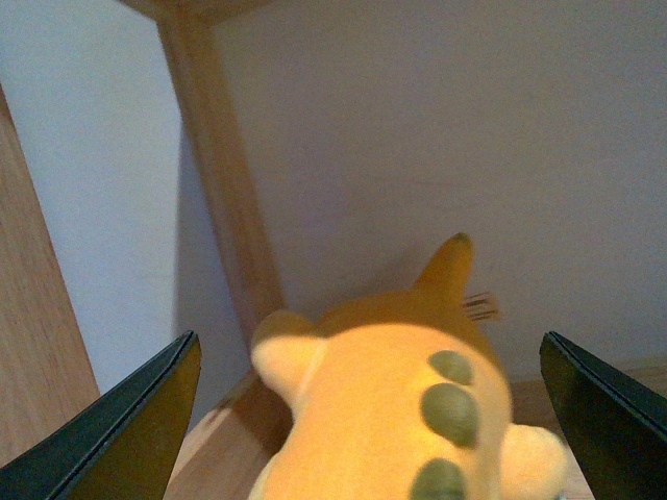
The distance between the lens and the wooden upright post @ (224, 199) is 34.7 cm.
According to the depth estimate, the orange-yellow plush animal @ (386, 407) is 15.0 cm from the camera.
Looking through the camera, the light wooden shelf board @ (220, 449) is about 25.4 cm away.
